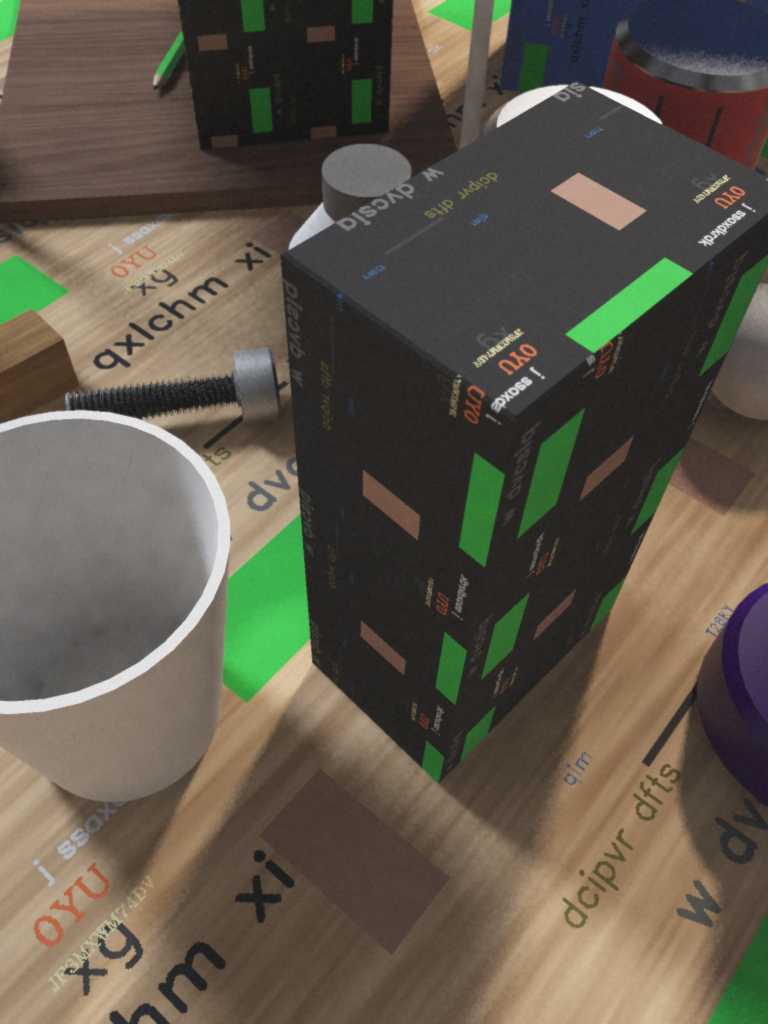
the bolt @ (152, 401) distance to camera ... 37.7 cm
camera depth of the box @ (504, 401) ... 16.3 cm
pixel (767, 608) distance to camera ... 30.9 cm
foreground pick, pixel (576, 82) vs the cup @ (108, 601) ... Pixel (576, 82)
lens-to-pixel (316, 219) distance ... 32.6 cm
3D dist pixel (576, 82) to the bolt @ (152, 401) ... 21.5 cm
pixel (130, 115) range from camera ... 50.7 cm
